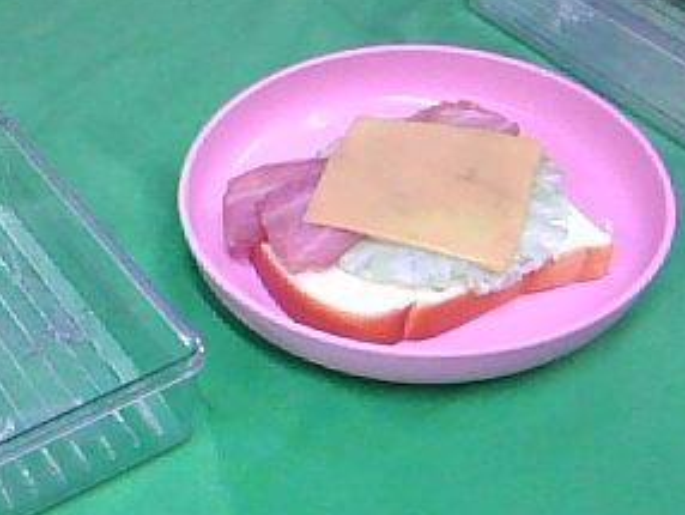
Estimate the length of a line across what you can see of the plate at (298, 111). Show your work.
True size ≈ 20.8 cm
Opposite edges: (180, 214), (676, 214)
Size in the image = 676 - 180 = 496 px
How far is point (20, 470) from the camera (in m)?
0.42
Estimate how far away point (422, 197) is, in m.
0.50
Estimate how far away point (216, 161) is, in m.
0.54
